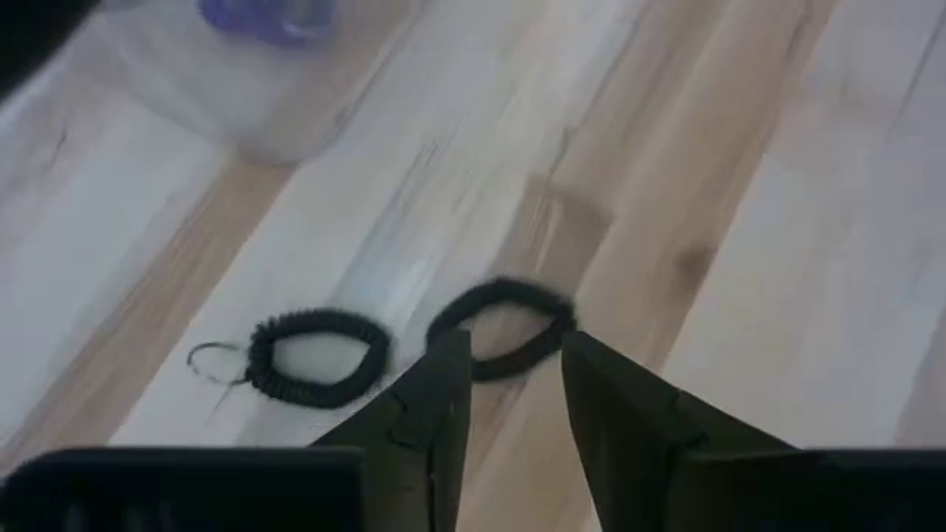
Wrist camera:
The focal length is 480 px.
From the wrist camera view, is the purple spring keychain at <290, 22> on the gripper's left side? True or false?
=> true
Estimate how much forward motion is left before the fingertips draw even with the purple spring keychain at <290, 22>. Use cm.
=> 15.5 cm
